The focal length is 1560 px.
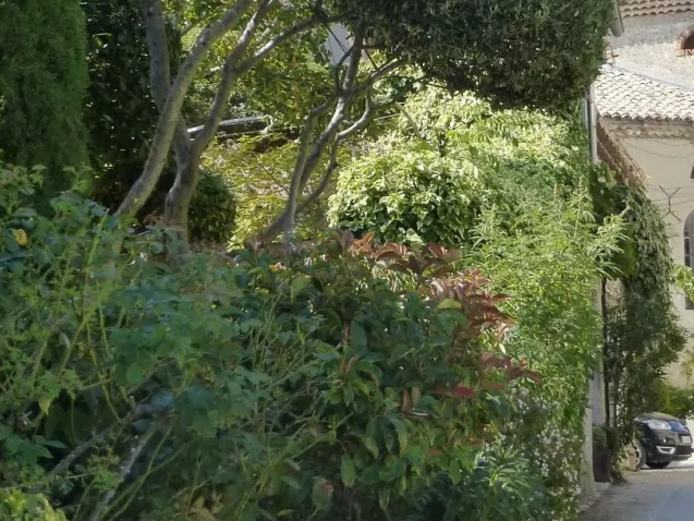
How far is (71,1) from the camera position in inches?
292

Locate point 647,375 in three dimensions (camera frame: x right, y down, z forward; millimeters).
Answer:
(4568, 1744, 23592)

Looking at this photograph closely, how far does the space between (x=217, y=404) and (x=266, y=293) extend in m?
0.93

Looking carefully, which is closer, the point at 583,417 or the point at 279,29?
the point at 279,29

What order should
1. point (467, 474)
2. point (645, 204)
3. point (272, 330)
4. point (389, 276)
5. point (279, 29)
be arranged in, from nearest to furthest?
point (272, 330)
point (389, 276)
point (467, 474)
point (279, 29)
point (645, 204)

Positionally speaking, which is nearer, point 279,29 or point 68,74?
point 68,74

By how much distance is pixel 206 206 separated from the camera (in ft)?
38.5

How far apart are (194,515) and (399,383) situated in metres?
0.79

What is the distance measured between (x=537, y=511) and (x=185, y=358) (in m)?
4.41

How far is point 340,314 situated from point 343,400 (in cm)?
42

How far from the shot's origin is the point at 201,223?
1178 cm

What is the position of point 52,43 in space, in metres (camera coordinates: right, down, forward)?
(-1.36, -1.01, 7.25)

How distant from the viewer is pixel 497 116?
13.6 metres

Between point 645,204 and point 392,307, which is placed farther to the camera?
point 645,204

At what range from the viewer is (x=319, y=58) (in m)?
12.6

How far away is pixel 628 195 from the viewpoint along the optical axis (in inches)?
818

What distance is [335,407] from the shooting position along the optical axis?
16.8 ft

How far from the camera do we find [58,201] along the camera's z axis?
4177 millimetres

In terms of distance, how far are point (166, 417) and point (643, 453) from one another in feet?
79.3

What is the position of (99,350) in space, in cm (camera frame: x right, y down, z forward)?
(-64, 23, 408)

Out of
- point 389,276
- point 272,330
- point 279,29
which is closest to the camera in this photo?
point 272,330

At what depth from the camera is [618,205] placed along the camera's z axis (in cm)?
2039

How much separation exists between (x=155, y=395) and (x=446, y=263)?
1618mm
